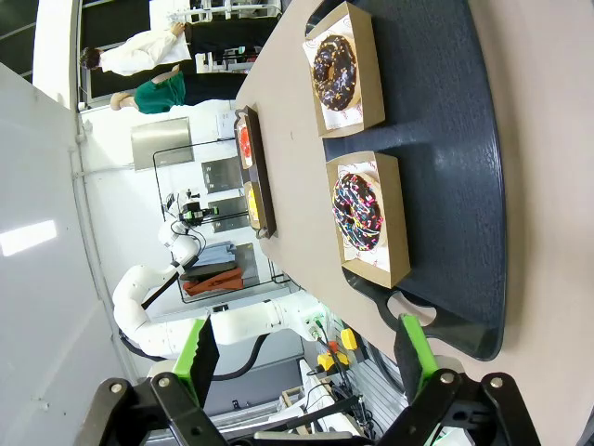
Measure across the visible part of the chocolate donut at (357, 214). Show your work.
Physical span ~ 9.0 cm
Edges: (344, 175), (369, 249)
Span in the image = sqrt((369 - 344)**2 + (249 - 175)**2) = 78 px
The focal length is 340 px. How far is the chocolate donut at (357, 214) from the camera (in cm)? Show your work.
Depth = focal length * physical span / span in the image = 340 * 9.0 / 78 = 39.2 cm
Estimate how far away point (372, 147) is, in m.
0.378
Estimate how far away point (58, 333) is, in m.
2.378
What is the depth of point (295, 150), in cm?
65.1
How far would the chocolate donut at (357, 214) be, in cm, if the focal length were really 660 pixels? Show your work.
Depth = focal length * physical span / span in the image = 660 * 9.0 / 78 = 76.2 cm
